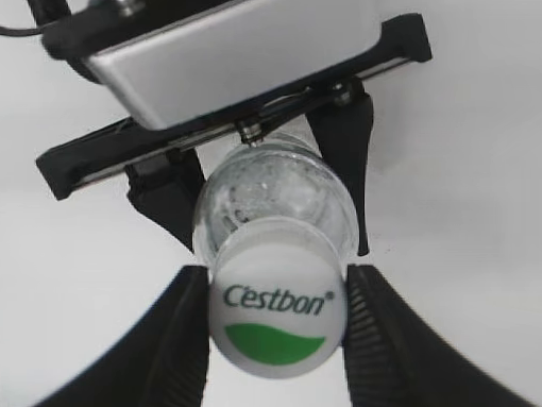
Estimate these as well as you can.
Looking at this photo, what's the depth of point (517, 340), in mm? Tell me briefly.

Close to 296 mm.

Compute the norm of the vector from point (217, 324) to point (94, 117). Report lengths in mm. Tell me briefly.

Best guess: 203 mm.

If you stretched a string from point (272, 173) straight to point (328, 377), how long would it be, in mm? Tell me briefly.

About 181 mm apart.

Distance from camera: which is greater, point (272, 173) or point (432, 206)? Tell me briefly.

Point (432, 206), I'd say.

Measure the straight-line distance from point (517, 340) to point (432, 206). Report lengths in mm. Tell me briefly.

Just about 92 mm.

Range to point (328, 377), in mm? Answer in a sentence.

That's 304 mm.

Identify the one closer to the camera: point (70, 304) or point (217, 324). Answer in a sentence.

It looks like point (217, 324) is nearer.

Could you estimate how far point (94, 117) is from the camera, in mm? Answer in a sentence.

That's 282 mm.

